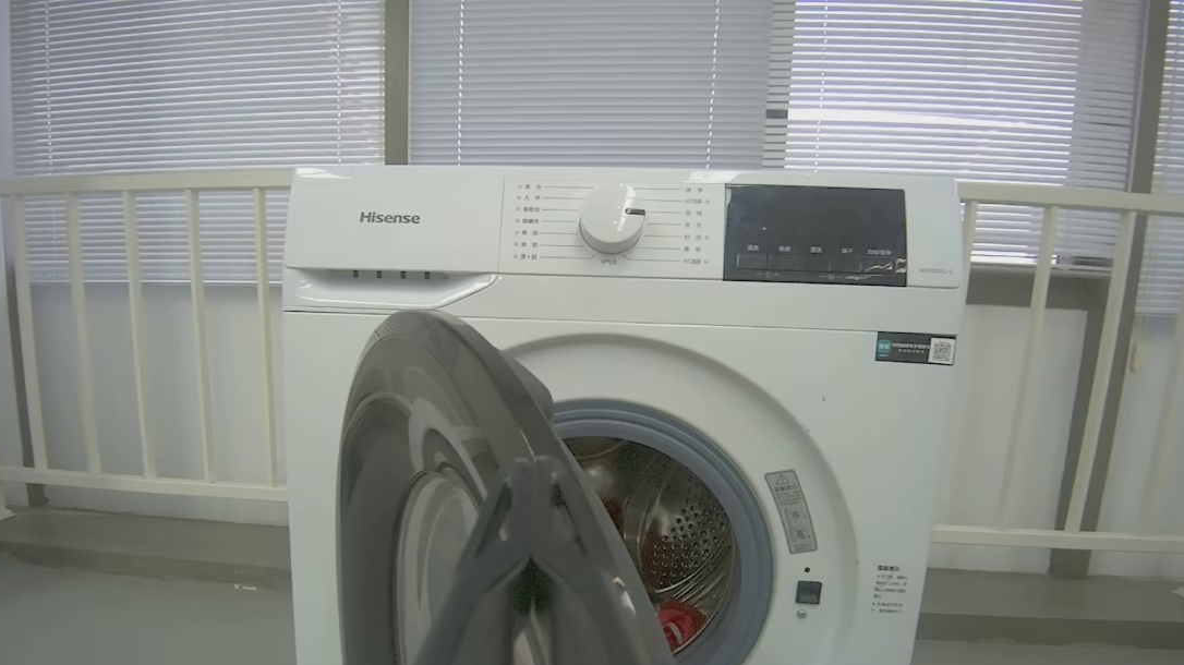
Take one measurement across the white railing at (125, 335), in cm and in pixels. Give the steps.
Physical span ≈ 74.6 cm
Edges: (116, 175), (135, 490)
Span in the image = √((135 − 116)² + (490 − 175)²) = 316 px
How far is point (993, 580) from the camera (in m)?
1.259
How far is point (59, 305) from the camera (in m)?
1.229
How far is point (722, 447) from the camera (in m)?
0.479
